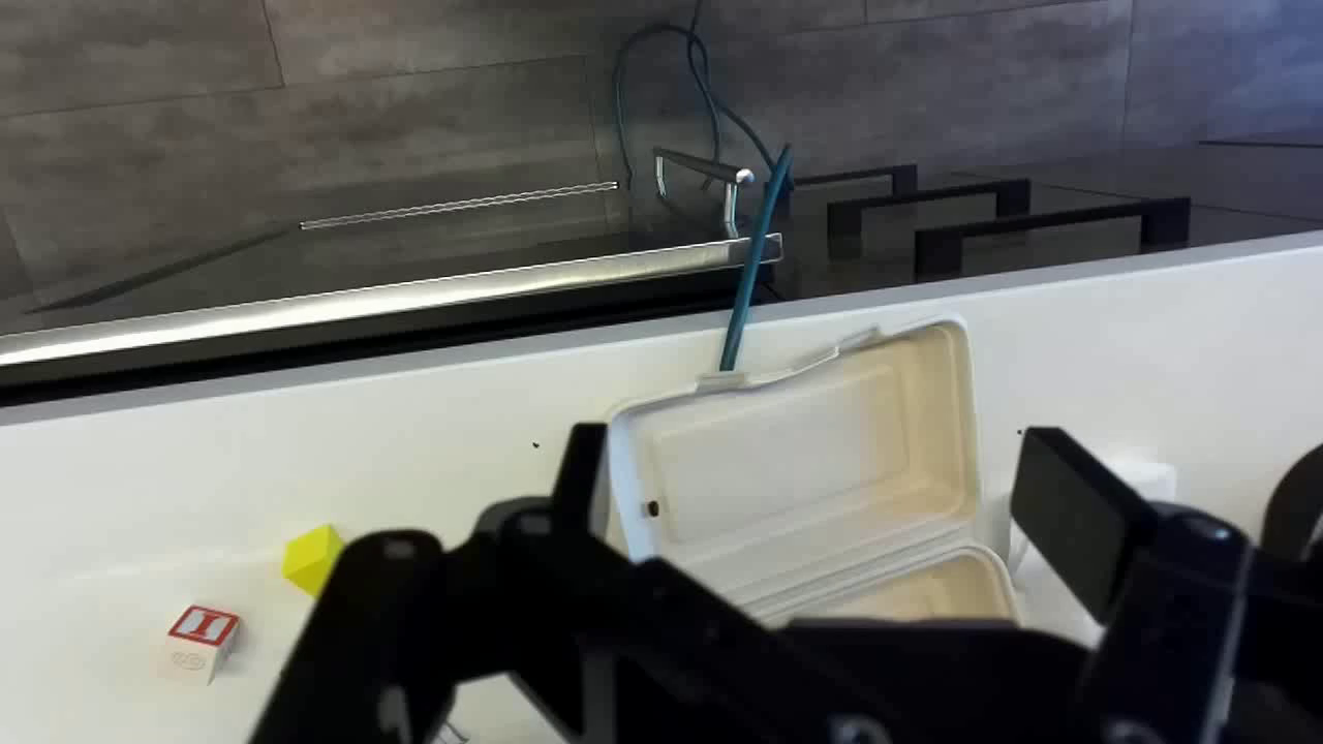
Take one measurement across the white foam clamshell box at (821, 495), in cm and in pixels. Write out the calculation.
True size ~ 22.4 cm
Edge pixels: (622, 531), (978, 468)
Size in the image = sqrt((978 - 622)**2 + (531 - 468)**2) = 362 px
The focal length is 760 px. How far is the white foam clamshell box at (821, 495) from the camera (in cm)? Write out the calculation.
Distance from the camera = focal length * true size / size in the image = 760 * 22.4 / 362 = 47.0 cm
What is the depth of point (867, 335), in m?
0.434
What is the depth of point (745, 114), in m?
1.268
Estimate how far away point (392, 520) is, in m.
0.459
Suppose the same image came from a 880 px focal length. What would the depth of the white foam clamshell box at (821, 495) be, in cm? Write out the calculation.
Distance from the camera = focal length * true size / size in the image = 880 * 22.4 / 362 = 54.5 cm
